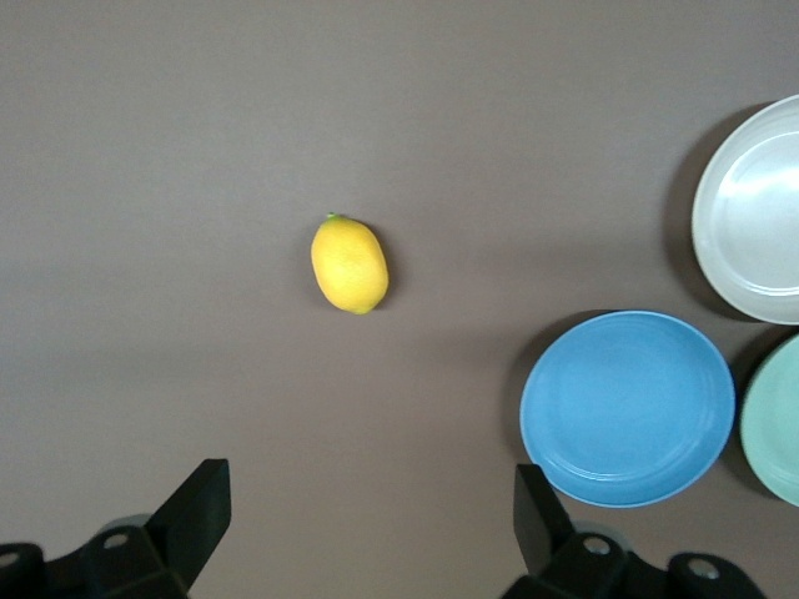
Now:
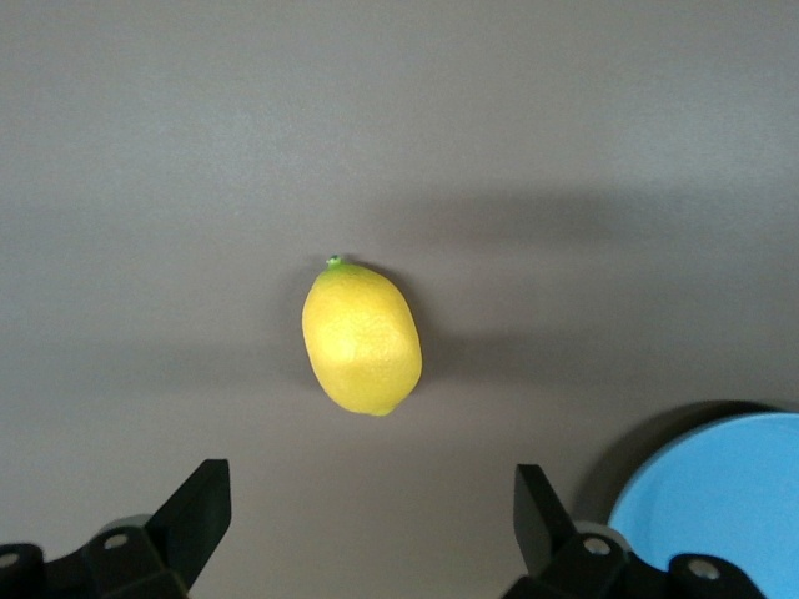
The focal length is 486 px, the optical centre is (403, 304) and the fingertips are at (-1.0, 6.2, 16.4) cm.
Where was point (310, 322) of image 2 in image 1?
[316, 251]
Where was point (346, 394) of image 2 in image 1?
[338, 296]
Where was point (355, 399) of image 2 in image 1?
[344, 299]
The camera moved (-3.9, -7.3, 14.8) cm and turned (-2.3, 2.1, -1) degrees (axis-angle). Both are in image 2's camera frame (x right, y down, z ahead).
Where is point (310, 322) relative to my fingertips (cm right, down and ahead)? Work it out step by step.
In image 1: (316, 251)
Lens distortion: small
Corrected for the turn = (316, 251) rotated by (2.3, -2.1, 1) degrees = (298, 229)
Disparity in y = 229 - 322 = -93 px
Pixels from centre = 229 - 304 = -75 px
Depth = (focal length · move down - pixels from centre · move ahead) / disparity = (486 · (-7.3) - (-75) · 14.8) / (-93) = (-3547.8 - (-1110)) / (-93) = -2437.8 / (-93) = 26.2 cm
Right of the camera = (x - centre x) · depth / focal length = (310 - 403) · 26.2 / 486 = -5.0 cm
Down from the camera = (y - centre y) · depth / focal length = (322 - 304) · 26.2 / 486 = 1.0 cm
Offset = (right, down, depth) - fingertips = (-5.0, 1.0, 26.2) - (-1.0, 6.2, 16.4) = (-4.0, -5.2, 9.8) cm
Would closing now pinch that exact spot? no
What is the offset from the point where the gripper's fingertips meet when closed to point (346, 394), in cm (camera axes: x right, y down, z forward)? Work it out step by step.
In image 1: (338, 296)
Lens distortion: small
Corrected for the turn = (338, 296) rotated by (2.3, -2.1, 1) degrees = (320, 275)
Disparity in y = 275 - 394 = -119 px
Pixels from centre = 275 - 304 = -29 px
Depth = (focal length · move down - pixels from centre · move ahead) / disparity = (486 · (-7.3) - (-29) · 14.8) / (-119) = (-3547.8 - (-429.2)) / (-119) = -3118.6 / (-119) = 26.2 cm
Right of the camera = (x - centre x) · depth / focal length = (346 - 403) · 26.2 / 486 = -3.1 cm
Down from the camera = (y - centre y) · depth / focal length = (394 - 304) · 26.2 / 486 = 4.9 cm
Offset = (right, down, depth) - fingertips = (-3.1, 4.9, 26.2) - (-1.0, 6.2, 16.4) = (-2.1, -1.3, 9.8) cm
Would closing now pinch that exact spot? no
